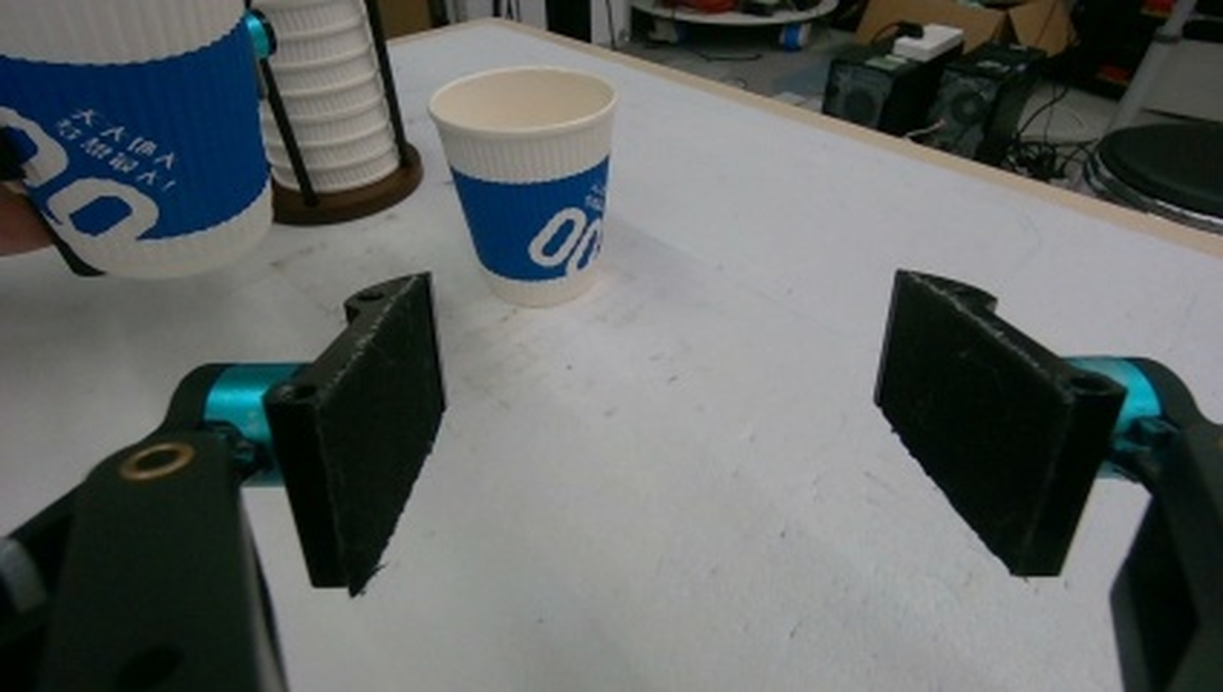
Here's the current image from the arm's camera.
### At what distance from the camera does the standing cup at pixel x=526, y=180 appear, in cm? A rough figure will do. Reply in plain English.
Approximately 25cm.

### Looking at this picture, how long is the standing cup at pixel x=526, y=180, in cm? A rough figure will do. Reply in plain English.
Probably 11cm.

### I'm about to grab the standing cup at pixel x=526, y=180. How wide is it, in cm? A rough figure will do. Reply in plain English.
roughly 7cm

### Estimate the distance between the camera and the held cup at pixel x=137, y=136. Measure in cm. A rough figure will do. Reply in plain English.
About 15cm.

